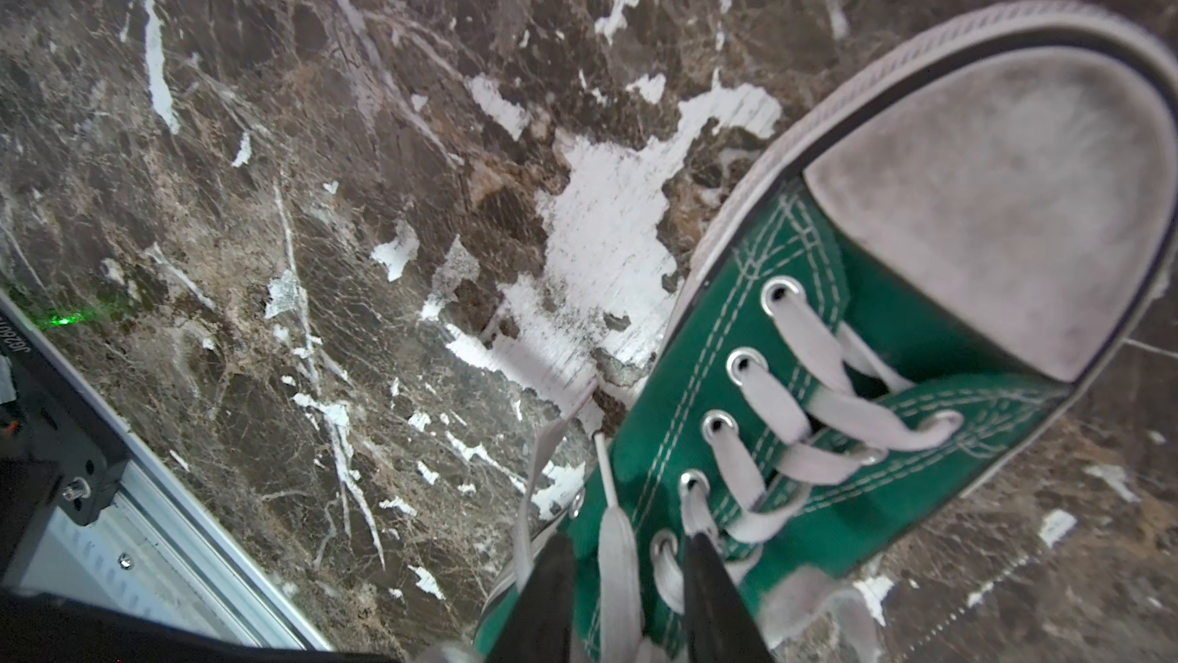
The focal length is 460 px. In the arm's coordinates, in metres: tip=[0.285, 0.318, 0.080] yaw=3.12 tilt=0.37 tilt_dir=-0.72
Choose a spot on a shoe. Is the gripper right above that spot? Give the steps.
Shoe: at (932, 258)
Spot straight below the gripper: (656, 471)
Gap right in the picture ≈ 0.057 m
Gap up in the picture ≈ 0.057 m
Picture right, in the arm's axes = (cos(yaw), sin(yaw)) = (cos(3.12), sin(3.12)) = (-1.000, 0.022)
Picture up, in the arm's axes = (-sin(yaw), cos(yaw)) = (-0.022, -1.000)
Move = gap right × picture right + gap up × picture up = 0.057 × (-1.000, 0.022) + 0.057 × (-0.022, -1.000) = (-0.058, -0.056) m
Goal = tip + move = (0.285, 0.318) + (-0.058, -0.056) = (0.227, 0.262) m
Length of the move = √((-0.058)² + (-0.056)²) = 0.081 m
Lined up (within 0.02 m)? 0.081 ≥ 0.02, so no
